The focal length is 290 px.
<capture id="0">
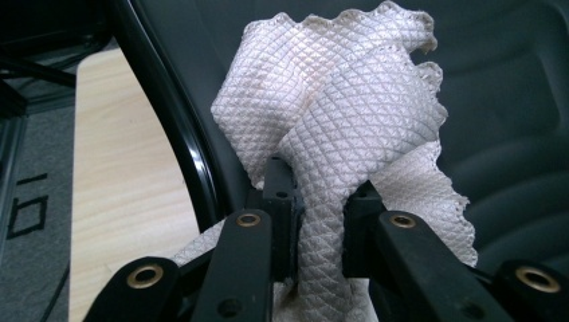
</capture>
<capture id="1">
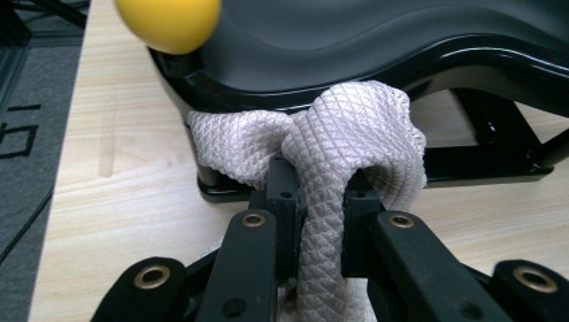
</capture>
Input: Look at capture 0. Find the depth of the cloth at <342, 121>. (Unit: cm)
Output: 8.5 centimeters
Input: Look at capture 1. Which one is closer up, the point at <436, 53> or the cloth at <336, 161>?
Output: the cloth at <336, 161>
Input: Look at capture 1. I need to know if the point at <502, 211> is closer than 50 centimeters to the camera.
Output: yes
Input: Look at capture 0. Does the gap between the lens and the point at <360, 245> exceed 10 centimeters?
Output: no
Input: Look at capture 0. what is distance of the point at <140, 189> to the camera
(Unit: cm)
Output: 28.6 centimeters
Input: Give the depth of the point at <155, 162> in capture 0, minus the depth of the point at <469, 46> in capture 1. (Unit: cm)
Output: 17.7 centimeters
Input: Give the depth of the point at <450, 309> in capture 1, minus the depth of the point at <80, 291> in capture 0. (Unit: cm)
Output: -19.6 centimeters
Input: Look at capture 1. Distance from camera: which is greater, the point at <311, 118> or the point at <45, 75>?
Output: the point at <45, 75>
